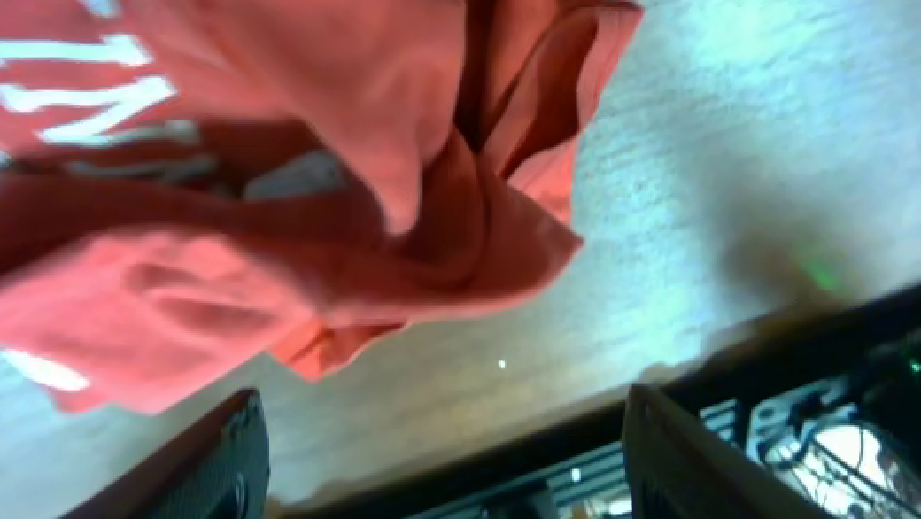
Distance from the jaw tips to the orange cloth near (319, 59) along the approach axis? Close to 59 mm.
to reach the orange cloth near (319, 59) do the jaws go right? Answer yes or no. no
